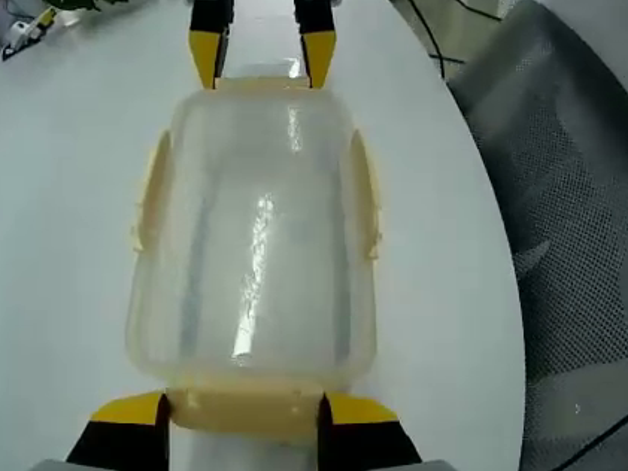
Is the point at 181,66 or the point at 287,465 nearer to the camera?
the point at 287,465

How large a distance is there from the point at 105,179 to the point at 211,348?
8.22 inches

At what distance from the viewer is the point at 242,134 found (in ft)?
0.659

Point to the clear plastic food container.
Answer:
(251,245)

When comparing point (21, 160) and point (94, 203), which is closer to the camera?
point (94, 203)

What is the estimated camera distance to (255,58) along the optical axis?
351mm

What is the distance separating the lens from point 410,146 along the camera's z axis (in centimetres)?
28.8

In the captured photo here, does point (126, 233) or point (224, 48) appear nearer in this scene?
point (224, 48)

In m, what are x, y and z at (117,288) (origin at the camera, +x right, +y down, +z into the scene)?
(-0.149, 0.040, 0.206)

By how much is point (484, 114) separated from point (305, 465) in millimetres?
389

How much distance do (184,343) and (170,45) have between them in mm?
434

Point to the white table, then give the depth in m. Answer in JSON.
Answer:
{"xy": [12, 260], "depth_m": 0.207}

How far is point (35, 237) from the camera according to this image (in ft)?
0.722

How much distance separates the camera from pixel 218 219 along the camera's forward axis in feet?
0.601

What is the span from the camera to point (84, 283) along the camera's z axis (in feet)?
0.672

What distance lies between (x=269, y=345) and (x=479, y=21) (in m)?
3.582

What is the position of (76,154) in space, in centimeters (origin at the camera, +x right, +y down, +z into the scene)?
(-25.8, -9.5, 27.1)

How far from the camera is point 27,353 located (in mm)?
169

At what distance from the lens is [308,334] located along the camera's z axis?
0.171 m
